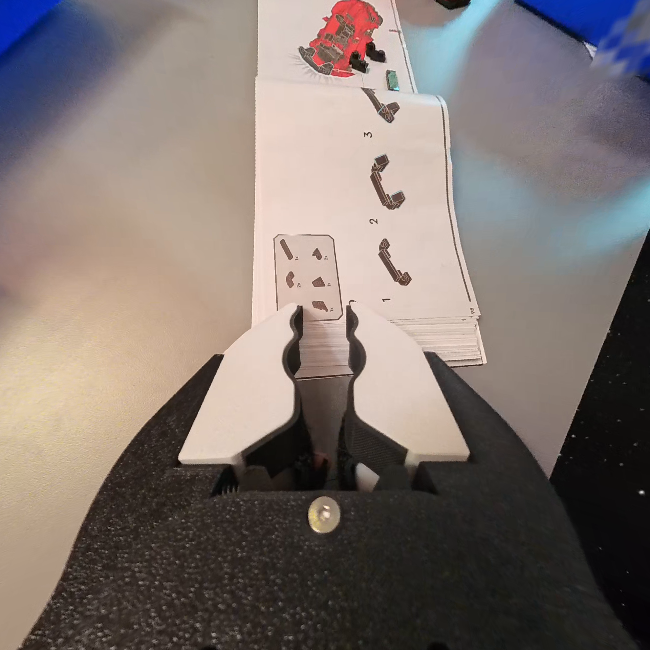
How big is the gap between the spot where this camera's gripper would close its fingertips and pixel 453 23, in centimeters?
33.2

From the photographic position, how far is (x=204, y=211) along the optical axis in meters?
0.160

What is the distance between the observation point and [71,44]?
7.13 inches

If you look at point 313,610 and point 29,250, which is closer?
point 313,610

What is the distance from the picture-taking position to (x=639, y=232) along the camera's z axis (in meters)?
0.216

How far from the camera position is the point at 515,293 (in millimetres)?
179

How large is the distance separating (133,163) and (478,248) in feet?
0.733

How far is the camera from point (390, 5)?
0.255 metres

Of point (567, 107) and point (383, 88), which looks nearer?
point (383, 88)

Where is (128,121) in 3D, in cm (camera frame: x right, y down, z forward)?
(-12.3, -12.8, 17.0)

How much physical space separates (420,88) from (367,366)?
261mm

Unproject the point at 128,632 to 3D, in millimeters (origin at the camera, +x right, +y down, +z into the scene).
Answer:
(-27, 43, 38)

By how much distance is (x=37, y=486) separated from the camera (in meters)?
0.111

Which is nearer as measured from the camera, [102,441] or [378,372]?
[378,372]

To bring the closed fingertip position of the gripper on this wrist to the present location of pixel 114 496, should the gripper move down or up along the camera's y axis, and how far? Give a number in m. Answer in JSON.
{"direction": "down", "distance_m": 0.044}

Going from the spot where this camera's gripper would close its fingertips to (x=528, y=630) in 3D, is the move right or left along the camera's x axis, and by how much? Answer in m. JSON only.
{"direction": "right", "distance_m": 0.028}

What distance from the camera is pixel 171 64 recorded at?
0.190 metres

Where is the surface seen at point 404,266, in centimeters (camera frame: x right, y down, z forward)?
(5.0, -3.7, 17.0)

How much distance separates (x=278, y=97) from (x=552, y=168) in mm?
222

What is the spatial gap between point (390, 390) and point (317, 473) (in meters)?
0.074

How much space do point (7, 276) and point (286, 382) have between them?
0.513 feet

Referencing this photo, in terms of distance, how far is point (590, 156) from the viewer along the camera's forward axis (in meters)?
0.236

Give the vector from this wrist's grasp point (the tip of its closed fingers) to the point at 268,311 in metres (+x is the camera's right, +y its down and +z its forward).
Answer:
(-0.030, 0.001, 0.003)

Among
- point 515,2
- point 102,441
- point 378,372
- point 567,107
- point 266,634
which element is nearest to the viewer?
point 266,634

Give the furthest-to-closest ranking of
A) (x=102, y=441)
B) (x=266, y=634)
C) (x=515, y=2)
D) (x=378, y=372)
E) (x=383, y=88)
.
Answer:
(x=515, y=2)
(x=383, y=88)
(x=102, y=441)
(x=378, y=372)
(x=266, y=634)

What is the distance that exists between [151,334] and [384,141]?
18.1 centimetres

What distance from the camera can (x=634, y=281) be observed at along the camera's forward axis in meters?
0.198
